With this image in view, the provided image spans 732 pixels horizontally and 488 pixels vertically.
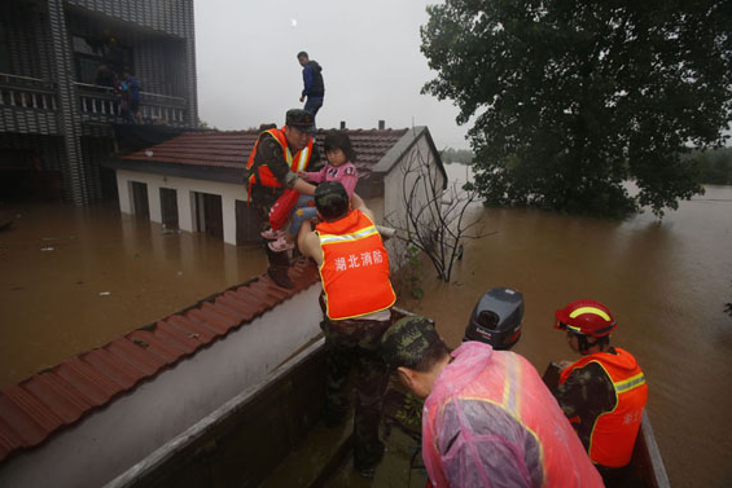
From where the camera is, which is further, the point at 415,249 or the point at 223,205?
the point at 223,205

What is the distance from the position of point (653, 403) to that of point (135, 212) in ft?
45.0

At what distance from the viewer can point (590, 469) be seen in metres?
1.25

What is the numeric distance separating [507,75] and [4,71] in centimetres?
1797

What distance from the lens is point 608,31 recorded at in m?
12.7

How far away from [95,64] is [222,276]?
451 inches

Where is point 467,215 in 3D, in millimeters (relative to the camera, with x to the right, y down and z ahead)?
(4726, -1353, 15318)

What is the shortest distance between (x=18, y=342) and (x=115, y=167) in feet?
25.7

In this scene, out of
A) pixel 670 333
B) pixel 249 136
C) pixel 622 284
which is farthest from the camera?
pixel 249 136

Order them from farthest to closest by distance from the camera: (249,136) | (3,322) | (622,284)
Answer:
(249,136)
(622,284)
(3,322)

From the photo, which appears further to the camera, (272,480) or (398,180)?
(398,180)

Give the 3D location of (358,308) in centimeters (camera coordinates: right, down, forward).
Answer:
(-6, 46, 232)

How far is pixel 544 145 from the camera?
14.4 m

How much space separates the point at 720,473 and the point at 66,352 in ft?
24.0

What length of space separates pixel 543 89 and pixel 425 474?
15515 mm

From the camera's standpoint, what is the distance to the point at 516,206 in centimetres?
1675

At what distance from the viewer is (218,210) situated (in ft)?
29.5

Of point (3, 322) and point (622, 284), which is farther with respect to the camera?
point (622, 284)

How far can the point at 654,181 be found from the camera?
13.9m

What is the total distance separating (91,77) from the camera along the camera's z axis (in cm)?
1190

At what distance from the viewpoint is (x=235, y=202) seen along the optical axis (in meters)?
7.90

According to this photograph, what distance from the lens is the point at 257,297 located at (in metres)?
3.68

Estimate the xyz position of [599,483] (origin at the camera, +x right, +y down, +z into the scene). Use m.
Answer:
(0.88, 0.91, 1.26)
